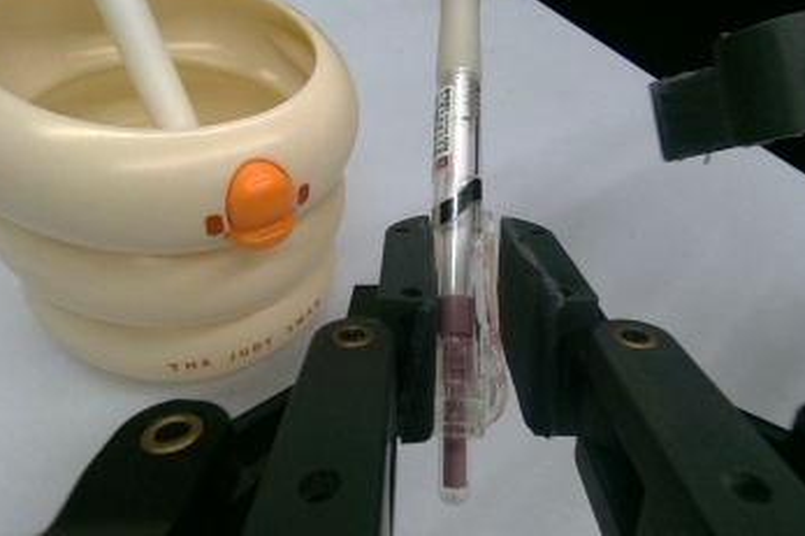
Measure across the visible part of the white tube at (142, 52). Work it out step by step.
Real span ≈ 1.2 cm
Opposite edges: (123, 61), (163, 43)
Span in the image = sqrt((163 - 123)^2 + (61 - 43)^2) = 44 px
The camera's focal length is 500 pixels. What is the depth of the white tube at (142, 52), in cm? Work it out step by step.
Depth = focal length * real span / span in the image = 500 * 1.2 / 44 = 13.6 cm
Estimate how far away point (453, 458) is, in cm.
8.9
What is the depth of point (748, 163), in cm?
36.9
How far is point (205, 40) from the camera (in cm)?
16.1
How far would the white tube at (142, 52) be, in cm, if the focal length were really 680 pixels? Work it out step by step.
Depth = focal length * real span / span in the image = 680 * 1.2 / 44 = 18.5 cm
